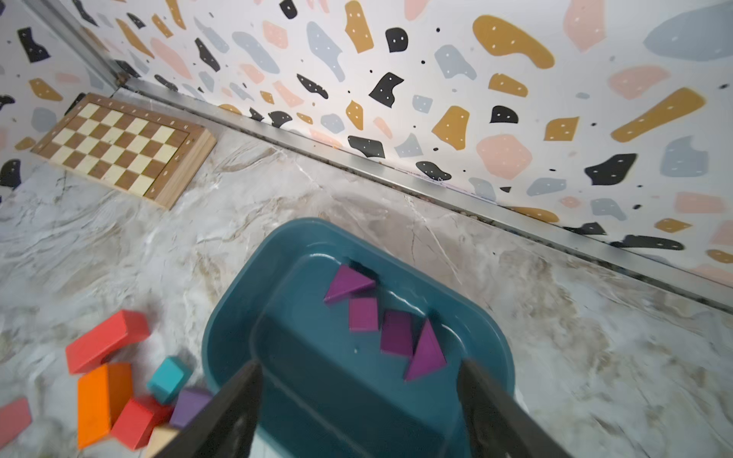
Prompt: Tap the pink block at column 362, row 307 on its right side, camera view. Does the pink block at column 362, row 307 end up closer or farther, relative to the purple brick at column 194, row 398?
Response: closer

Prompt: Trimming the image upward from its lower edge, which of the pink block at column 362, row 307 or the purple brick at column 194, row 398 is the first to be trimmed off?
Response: the purple brick

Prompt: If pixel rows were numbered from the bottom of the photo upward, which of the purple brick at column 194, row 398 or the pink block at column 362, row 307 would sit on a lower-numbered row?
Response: the purple brick

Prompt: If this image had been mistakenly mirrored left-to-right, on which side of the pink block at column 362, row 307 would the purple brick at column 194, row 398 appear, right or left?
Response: right

